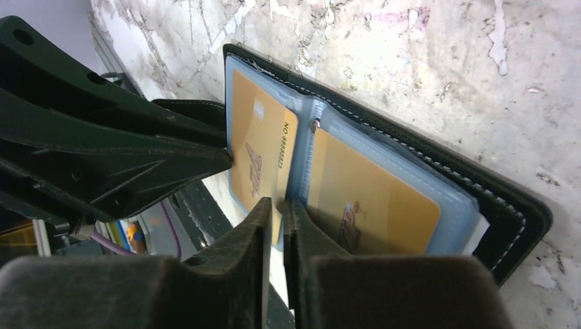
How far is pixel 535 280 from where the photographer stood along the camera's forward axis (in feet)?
0.26

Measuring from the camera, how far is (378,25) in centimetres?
9.2

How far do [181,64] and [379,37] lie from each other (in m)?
0.19

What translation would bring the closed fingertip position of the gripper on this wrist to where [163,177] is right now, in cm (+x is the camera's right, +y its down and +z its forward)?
(-7.1, -1.2, 2.8)

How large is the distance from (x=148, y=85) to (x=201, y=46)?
171 mm

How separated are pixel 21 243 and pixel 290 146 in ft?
8.94

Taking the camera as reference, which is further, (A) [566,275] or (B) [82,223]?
(B) [82,223]

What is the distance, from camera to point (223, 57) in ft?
0.56

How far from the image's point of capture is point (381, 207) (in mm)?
98

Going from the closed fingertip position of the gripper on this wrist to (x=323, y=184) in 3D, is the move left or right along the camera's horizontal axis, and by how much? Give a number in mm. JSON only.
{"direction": "right", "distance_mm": 19}

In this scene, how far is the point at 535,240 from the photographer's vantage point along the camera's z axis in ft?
0.23

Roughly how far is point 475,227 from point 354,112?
2.05 inches

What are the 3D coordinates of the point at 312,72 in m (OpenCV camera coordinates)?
(0.008, -0.038, 0.122)

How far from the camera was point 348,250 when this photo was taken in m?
0.12

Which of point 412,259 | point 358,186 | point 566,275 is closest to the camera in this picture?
point 412,259

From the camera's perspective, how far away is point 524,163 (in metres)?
0.07

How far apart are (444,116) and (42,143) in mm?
159

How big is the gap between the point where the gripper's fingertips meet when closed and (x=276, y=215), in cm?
0.9

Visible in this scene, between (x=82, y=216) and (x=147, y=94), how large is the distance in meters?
0.22

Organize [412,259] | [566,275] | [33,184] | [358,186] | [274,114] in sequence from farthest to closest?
1. [33,184]
2. [274,114]
3. [358,186]
4. [566,275]
5. [412,259]

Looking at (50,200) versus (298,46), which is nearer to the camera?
(298,46)

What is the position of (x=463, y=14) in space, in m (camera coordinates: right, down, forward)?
(0.043, -0.038, 0.073)

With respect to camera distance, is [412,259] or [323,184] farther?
[323,184]

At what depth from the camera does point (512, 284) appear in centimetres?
8.3

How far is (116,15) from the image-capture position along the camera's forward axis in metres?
0.36

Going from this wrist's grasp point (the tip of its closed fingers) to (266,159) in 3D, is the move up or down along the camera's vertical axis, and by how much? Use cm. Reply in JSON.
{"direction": "up", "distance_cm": 2.2}

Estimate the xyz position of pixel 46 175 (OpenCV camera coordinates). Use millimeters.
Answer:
(-120, 4, 142)
